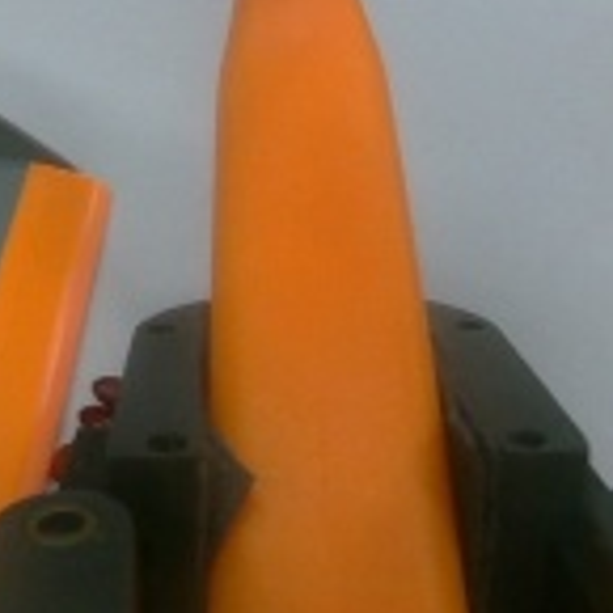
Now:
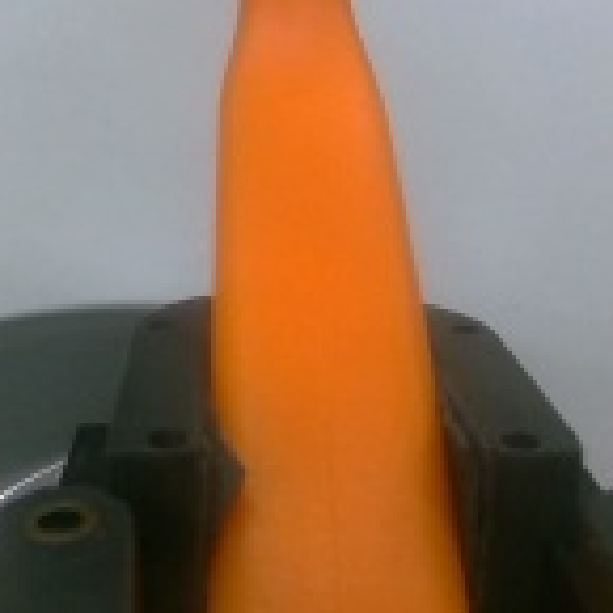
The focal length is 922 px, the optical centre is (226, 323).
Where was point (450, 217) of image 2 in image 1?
[175, 19]
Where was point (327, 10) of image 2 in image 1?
moved
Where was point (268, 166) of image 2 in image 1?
moved
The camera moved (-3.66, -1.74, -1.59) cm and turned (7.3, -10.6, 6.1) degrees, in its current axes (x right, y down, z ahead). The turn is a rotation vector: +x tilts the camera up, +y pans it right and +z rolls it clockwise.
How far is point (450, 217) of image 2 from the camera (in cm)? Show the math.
Match in image 1: (175, 19)
Lens distortion: small
Corrected for the turn = (175, 19) rotated by (-7.3, 10.6, -6.1) degrees = (320, 142)
Parallax in x = 320 - 450 = -130 px
Pixels from centre = 320 - 226 = 94 px
Depth = (focal length * move right - pixels from centre * move ahead) / parallax = (922 * (-3.66) - 94 * (-1.59)) / (-130) = (-3374.52 - (-149.46)) / (-130) = -3225.06 / (-130) = 24.8 cm
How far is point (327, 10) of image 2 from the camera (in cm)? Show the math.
Match in image 1: it moved, so can't triangulate
Depth by eye: about 15.2 cm
